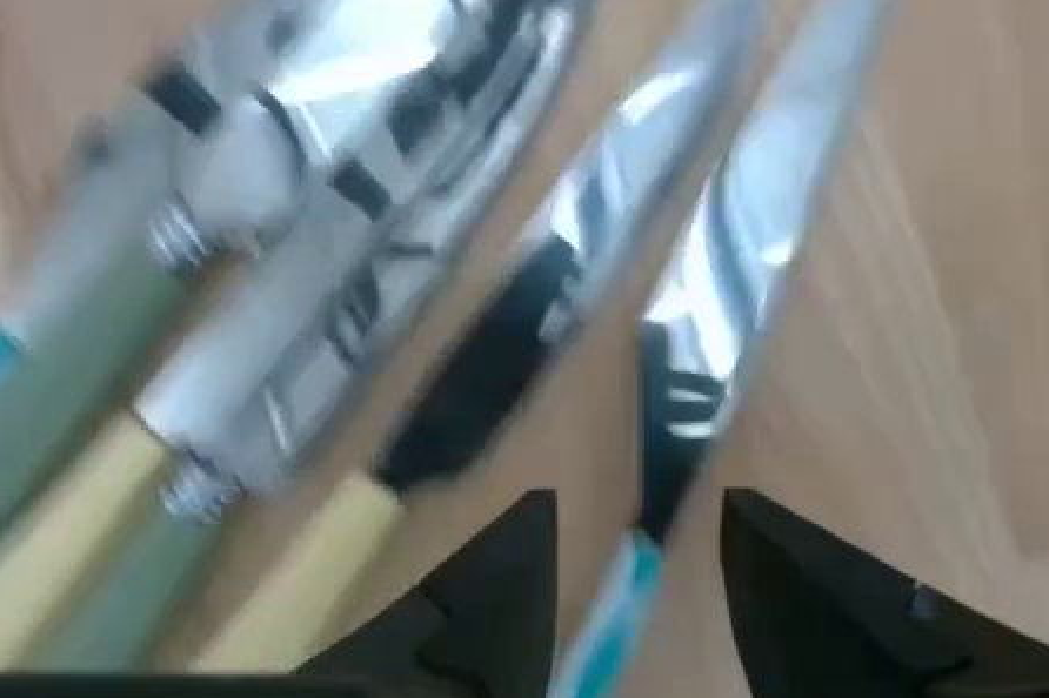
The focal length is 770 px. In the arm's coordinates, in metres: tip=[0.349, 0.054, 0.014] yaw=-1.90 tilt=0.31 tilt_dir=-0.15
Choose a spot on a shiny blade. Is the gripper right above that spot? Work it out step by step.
Shiny blade: pixel (584, 233)
Spot straight below the gripper: (632, 492)
Offset right in the image: about -0.008 m
Offset up in the image: about 0.043 m
Image right, in the arm's axes = (cos(yaw), sin(yaw)) = (cos(-1.90), sin(-1.90)) = (-0.323, -0.946)
Image up, in the arm's axes = (-sin(yaw), cos(yaw)) = (0.946, -0.323)
Move = offset right * image right + offset up * image up = -0.008 * (-0.323, -0.946) + 0.043 * (0.946, -0.323) = (0.043, -0.006) m
Target = tip + move = (0.349, 0.054) + (0.043, -0.006) = (0.392, 0.048) m
Distance to move = sqrt(0.043^2 + (-0.006)^2) = 0.043 m
Lined up (within 0.02 m)? 0.043 >= 0.02, so no
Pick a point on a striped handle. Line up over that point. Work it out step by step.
Striped handle: pixel (598, 654)
Spot straight below the gripper: (632, 492)
Offset right in the image: about -0.005 m
Offset up in the image: about -0.028 m
Image right, in the arm's axes = (cos(yaw), sin(yaw)) = (cos(-1.90), sin(-1.90)) = (-0.323, -0.946)
Image up, in the arm's axes = (-sin(yaw), cos(yaw)) = (0.946, -0.323)
Move = offset right * image right + offset up * image up = -0.005 * (-0.323, -0.946) + (-0.028) * (0.946, -0.323) = (-0.025, 0.014) m
Target = tip + move = (0.349, 0.054) + (-0.025, 0.014) = (0.324, 0.068) m
Distance to move = sqrt((-0.025)^2 + 0.014^2) = 0.029 m
Lined up to begin with (within 0.02 m)? 0.029 >= 0.02, so no
